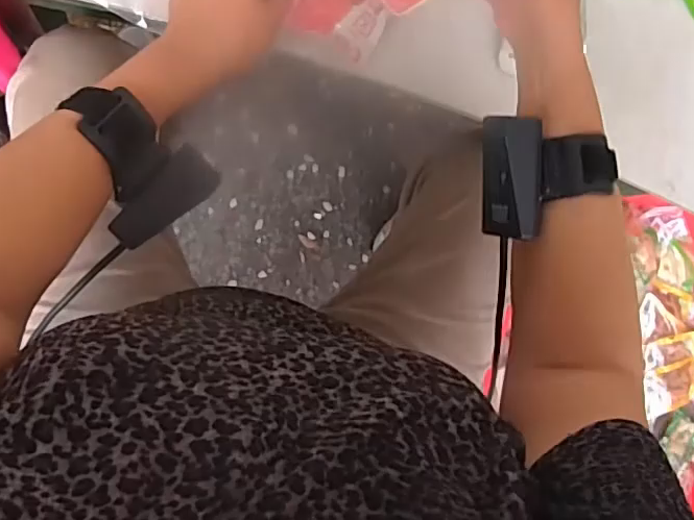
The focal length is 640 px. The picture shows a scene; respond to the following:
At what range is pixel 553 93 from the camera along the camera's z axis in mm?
373

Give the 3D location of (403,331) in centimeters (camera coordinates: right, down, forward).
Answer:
(4.6, 5.8, 51.9)

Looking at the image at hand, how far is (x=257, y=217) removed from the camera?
35.62 inches

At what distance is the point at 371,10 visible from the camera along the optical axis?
1.482 feet

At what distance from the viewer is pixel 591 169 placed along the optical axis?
36.3 cm

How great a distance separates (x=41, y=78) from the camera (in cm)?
42.6

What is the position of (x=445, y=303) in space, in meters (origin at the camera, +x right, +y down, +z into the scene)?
(0.080, 0.035, 0.513)

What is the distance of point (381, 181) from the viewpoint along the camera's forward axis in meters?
0.98

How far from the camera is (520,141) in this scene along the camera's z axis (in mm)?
347

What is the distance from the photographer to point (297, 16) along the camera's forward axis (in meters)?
0.44

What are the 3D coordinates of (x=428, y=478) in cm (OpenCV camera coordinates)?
(3.2, 7.8, 22.1)

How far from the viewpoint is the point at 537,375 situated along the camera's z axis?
363 mm
